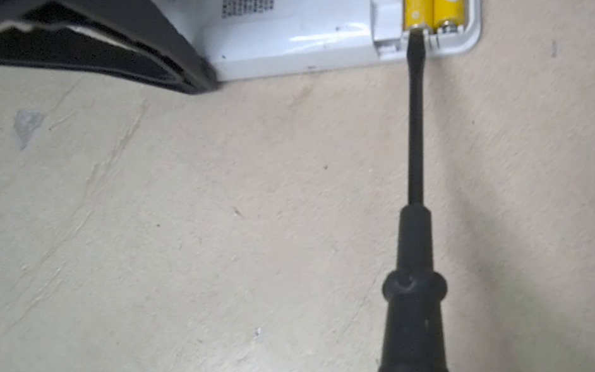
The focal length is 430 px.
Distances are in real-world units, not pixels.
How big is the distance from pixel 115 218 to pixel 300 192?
80 millimetres

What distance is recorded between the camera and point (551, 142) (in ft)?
0.415

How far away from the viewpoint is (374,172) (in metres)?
0.152

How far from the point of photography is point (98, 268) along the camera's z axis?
0.635 ft

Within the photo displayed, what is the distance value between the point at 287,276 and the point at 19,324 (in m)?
0.119

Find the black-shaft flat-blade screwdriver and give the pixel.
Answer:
[415,317]

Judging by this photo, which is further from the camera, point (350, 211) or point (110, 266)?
point (110, 266)

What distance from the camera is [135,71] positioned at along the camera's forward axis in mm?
175

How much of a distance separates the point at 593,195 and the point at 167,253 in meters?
0.156

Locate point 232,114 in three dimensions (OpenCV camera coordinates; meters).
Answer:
(-0.023, -0.026, 0.185)

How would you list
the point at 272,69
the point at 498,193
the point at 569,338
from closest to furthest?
the point at 569,338 < the point at 498,193 < the point at 272,69

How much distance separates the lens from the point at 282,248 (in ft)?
0.526

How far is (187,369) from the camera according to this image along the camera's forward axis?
6.48 inches

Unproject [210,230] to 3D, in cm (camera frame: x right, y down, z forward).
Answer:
(-3.0, 1.7, 17.6)

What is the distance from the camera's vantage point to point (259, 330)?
0.156m

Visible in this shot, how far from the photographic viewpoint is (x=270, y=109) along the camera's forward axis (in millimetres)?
177

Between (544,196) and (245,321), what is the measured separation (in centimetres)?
11.2
